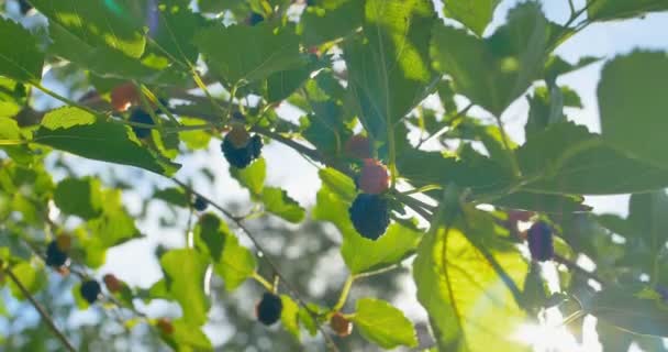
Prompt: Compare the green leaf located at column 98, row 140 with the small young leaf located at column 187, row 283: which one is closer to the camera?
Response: Pretty sure it's the green leaf.

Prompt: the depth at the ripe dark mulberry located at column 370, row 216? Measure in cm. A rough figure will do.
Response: I'd say 52 centimeters.

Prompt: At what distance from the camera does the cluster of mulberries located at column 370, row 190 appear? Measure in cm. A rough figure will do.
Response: Approximately 51 centimeters.

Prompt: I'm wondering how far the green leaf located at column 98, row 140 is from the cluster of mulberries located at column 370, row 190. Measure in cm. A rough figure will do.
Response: I'd say 12 centimeters.

